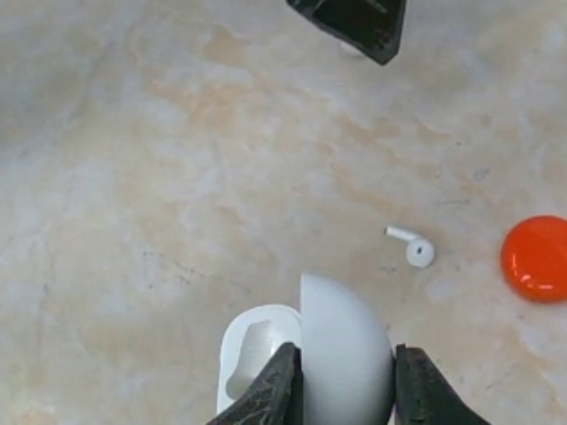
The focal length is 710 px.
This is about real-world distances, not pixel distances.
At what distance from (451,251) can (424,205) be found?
0.109 ft

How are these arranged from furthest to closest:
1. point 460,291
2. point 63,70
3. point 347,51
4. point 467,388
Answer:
point 63,70 → point 347,51 → point 460,291 → point 467,388

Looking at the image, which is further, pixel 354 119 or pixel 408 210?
pixel 354 119

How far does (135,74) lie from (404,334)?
0.247 meters

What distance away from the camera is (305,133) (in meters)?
0.437

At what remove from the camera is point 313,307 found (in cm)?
13.9

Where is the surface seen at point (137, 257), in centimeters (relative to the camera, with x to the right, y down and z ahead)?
(-8.3, 2.6, 41.7)

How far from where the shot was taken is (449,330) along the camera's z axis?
0.366m

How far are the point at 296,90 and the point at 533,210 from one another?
16.6 centimetres

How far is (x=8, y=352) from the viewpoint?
15.89 inches

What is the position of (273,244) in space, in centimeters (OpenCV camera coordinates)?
(-0.5, 1.9, 40.6)

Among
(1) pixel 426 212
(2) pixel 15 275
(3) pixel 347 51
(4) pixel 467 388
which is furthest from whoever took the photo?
(3) pixel 347 51

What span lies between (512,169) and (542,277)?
3.06 inches

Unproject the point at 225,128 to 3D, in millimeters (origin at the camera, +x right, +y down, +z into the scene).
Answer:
(-35, -52, 448)

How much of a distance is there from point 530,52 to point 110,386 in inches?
12.62

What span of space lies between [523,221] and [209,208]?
0.593 ft

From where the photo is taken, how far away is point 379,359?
0.441 ft

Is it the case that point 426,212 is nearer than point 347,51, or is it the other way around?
point 426,212

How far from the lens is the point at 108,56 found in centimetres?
48.9

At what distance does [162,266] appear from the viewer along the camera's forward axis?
412mm

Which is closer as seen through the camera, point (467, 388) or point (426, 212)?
point (467, 388)

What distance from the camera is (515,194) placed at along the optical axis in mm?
395

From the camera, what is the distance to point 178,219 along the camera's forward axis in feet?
1.390
